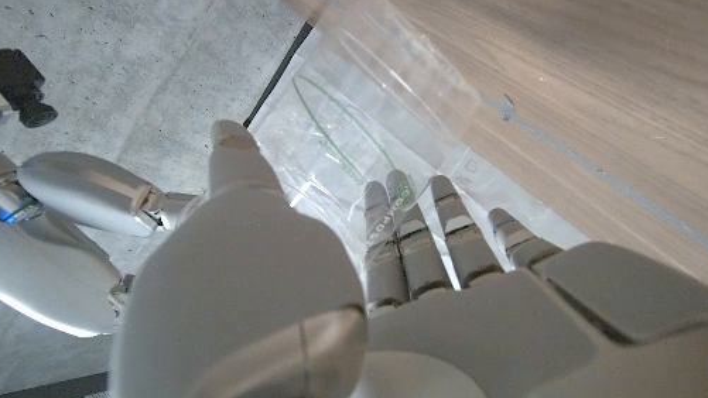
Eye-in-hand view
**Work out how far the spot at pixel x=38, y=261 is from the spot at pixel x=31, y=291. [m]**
0.014 m

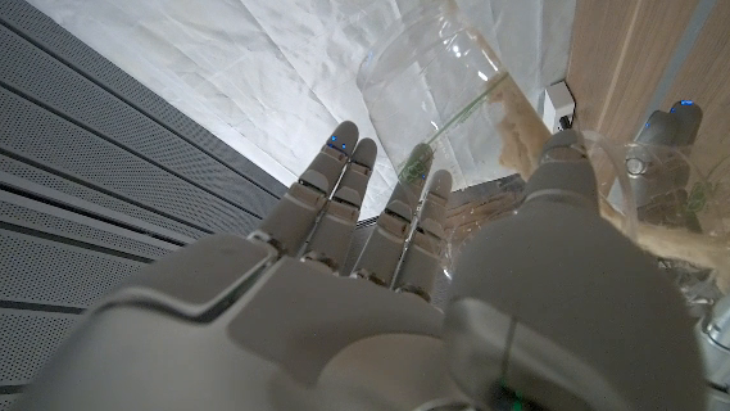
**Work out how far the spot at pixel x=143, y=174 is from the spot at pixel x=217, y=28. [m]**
0.962 m

